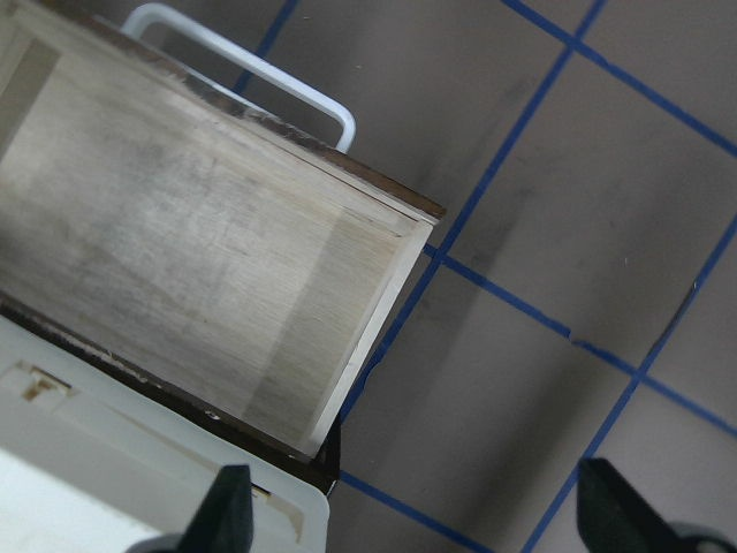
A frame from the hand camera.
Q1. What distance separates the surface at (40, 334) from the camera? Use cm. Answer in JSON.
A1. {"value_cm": 30}

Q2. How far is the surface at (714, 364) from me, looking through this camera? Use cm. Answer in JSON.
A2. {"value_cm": 54}

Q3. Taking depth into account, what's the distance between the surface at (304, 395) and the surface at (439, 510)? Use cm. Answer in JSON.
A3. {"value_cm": 24}

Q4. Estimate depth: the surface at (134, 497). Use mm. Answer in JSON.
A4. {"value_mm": 241}

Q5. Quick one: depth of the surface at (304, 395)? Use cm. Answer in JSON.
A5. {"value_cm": 40}

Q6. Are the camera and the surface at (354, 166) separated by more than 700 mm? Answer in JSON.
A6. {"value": false}

